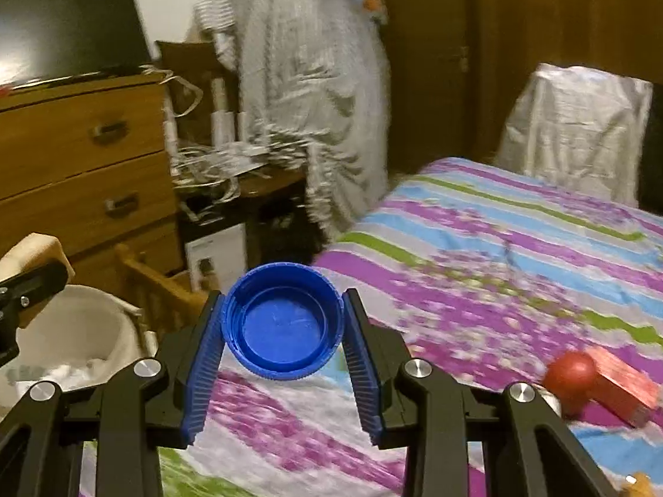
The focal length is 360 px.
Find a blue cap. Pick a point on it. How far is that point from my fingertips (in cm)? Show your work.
Where the fingertips would meet: at (285, 309), depth ≈ 12.9 cm
Blue cap: at (283, 318), depth ≈ 11.2 cm
Forward = object depth − fingertip depth = 11.2 − 12.9 = -1.7 cm
Right of the fingertips ≈ -0.1 cm
Down from the fingertips ≈ -0.2 cm
Total distance = √(forward² + right² + down²) = √((-1.7)² + (-0.1)² + (-0.2)²) = 1.7 cm
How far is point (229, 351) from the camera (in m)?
0.387
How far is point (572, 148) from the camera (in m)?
1.129
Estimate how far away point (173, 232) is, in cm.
102.6
